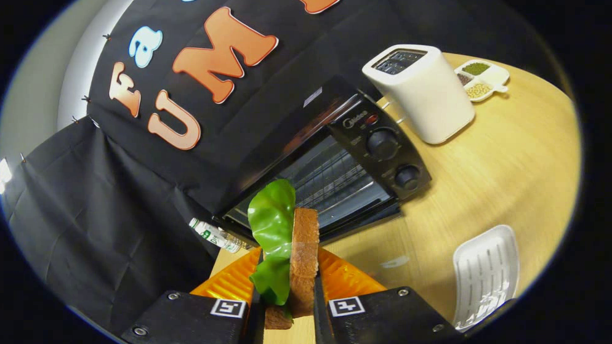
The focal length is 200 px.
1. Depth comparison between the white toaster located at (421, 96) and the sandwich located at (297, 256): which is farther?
The white toaster.
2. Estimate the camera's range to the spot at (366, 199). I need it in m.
About 0.32 m.
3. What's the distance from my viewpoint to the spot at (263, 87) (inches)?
About 23 in.
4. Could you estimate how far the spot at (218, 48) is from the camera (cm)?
About 50 cm.
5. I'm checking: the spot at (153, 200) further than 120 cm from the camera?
No.
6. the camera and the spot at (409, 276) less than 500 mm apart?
Yes.
